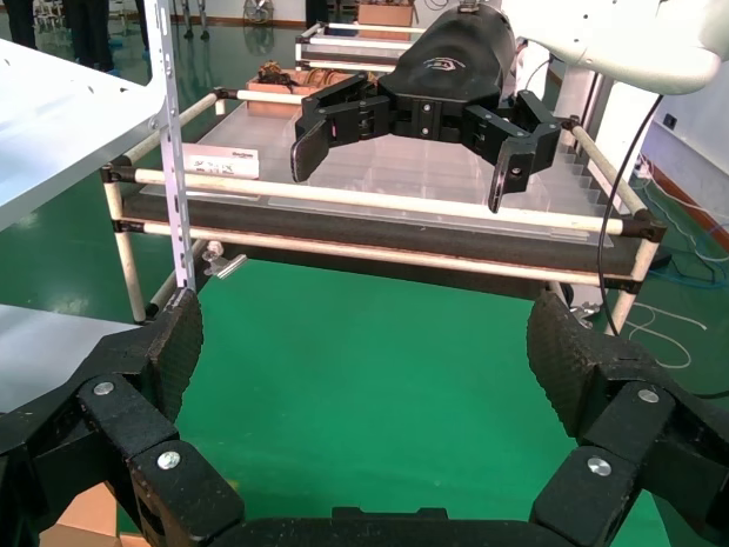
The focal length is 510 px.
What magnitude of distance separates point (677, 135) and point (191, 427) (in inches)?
144.33

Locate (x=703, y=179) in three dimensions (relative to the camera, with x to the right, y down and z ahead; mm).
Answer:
(1952, -542, 3034)

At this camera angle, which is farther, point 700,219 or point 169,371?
point 700,219

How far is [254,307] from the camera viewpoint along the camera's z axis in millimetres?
736

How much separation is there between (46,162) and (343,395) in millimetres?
403

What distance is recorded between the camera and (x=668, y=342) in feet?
6.975

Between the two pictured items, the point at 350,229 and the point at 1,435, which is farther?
the point at 350,229

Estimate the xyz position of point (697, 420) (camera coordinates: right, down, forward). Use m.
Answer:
(0.067, 0.030, 0.106)

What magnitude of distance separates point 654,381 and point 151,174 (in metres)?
1.094

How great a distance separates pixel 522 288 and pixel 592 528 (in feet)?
3.408

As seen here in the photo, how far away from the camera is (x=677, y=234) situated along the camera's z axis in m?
2.907

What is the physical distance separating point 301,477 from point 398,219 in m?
0.653

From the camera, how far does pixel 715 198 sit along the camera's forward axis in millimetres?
2912

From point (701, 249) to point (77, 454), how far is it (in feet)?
10.724

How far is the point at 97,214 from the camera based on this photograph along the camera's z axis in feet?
8.345

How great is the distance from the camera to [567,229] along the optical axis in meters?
1.036

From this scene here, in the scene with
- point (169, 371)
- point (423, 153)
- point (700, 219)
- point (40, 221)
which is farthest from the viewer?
point (700, 219)

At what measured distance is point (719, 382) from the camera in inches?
76.87

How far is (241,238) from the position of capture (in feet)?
3.562

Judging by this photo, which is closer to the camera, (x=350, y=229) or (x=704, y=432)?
(x=704, y=432)

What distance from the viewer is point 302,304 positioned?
2.469ft

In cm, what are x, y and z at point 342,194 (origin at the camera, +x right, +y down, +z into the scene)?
(-4.5, -15.6, 102.1)

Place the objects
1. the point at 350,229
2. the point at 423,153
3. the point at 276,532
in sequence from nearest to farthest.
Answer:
1. the point at 276,532
2. the point at 350,229
3. the point at 423,153
